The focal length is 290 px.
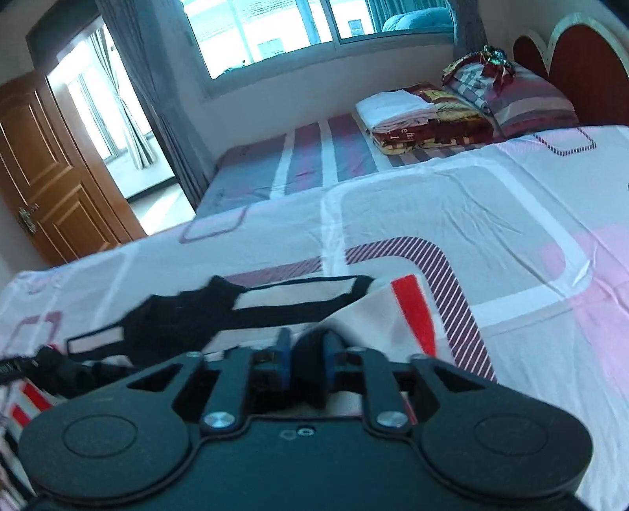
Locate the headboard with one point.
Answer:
(581,59)

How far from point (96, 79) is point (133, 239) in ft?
7.793

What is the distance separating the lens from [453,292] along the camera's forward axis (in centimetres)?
21.0

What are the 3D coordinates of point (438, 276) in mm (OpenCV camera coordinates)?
(107, 7, 226)

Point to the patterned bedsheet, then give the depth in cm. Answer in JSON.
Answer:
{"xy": [451, 204], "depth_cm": 28.3}

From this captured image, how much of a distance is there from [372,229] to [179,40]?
1838 mm

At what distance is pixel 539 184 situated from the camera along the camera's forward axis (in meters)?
0.257

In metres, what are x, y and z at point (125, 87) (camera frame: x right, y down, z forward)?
(-2.189, -2.147, 2.494)

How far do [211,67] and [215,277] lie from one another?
178.2 centimetres

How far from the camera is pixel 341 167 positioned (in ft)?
3.519

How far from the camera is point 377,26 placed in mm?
2036

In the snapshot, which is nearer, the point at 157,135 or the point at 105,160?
the point at 157,135

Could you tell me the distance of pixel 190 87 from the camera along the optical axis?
143.9 cm

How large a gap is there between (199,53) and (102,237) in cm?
150.6

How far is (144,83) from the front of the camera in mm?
1261

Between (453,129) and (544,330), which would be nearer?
(544,330)

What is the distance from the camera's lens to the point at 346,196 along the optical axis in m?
0.352

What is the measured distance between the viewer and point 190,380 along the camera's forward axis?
73 mm

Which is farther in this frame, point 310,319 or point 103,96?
point 103,96
